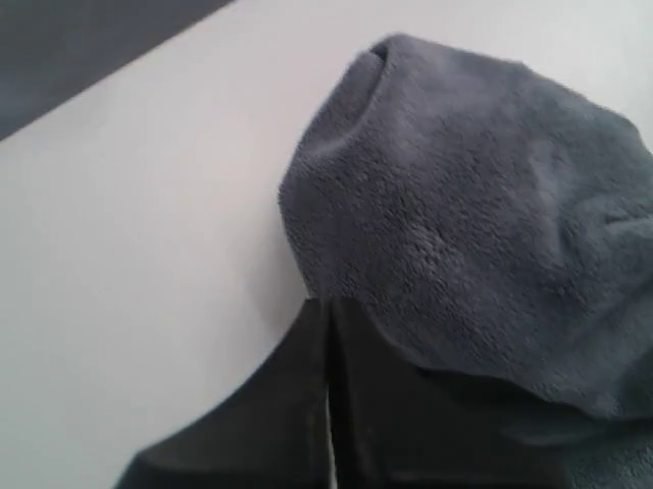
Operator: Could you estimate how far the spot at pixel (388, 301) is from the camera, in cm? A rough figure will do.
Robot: Roughly 21 cm.
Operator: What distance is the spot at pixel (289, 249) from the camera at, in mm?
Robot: The camera is 333 mm from the spot at pixel (289, 249).
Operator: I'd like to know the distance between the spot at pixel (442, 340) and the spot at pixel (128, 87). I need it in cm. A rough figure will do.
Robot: I get 31 cm.
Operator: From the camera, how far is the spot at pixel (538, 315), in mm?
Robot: About 188 mm.
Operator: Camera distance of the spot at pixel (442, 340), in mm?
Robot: It's 207 mm away.
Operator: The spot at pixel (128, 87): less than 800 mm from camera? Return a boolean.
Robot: True
